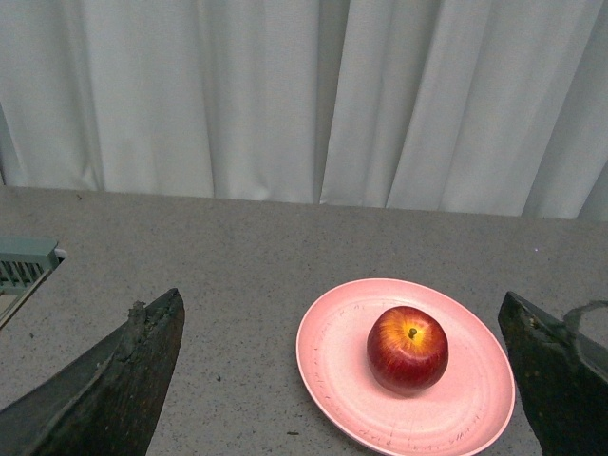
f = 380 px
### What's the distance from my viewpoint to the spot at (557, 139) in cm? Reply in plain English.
Roughly 66.4 cm from the viewpoint.

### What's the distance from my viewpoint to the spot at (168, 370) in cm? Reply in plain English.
Roughly 8.9 cm from the viewpoint.

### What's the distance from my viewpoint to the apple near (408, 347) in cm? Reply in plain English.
Roughly 34.9 cm from the viewpoint.

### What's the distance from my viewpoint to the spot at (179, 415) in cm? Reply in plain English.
Roughly 35.3 cm from the viewpoint.

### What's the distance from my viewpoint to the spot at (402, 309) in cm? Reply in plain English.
Roughly 38.3 cm from the viewpoint.

